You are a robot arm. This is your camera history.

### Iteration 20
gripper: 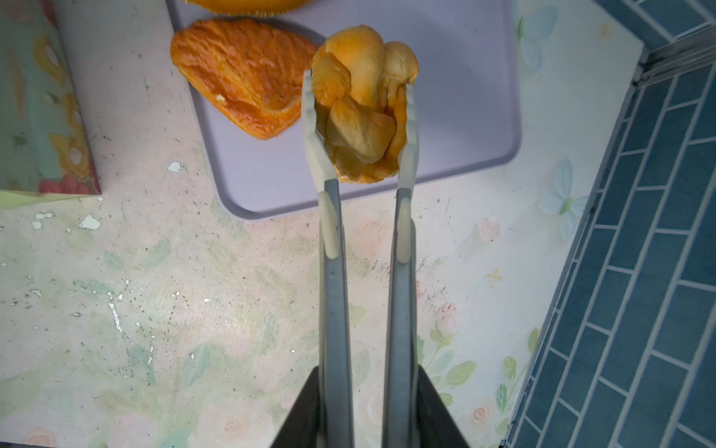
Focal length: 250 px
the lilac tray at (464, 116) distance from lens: 0.328 m.

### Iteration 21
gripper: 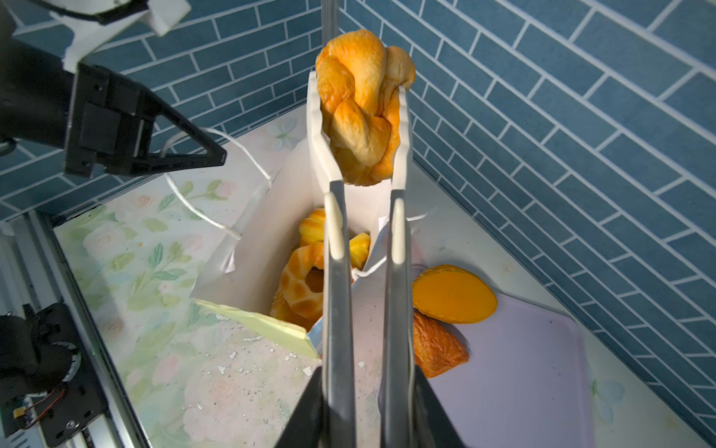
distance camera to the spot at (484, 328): 0.506 m.
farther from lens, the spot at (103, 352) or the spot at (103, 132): The spot at (103, 352).
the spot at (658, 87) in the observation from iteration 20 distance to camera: 0.392 m.
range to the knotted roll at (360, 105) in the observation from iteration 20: 0.133 m.
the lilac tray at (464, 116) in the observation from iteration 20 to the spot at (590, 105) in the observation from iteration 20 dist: 0.214 m.
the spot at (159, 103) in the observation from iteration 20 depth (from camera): 0.252 m.
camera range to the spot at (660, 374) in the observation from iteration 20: 0.321 m.
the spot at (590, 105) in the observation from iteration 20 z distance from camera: 0.376 m.
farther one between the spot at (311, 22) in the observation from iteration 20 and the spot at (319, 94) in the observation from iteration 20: The spot at (311, 22) in the observation from iteration 20.
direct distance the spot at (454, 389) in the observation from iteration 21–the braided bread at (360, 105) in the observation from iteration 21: 0.482 m.
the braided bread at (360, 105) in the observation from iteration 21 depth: 0.137 m.
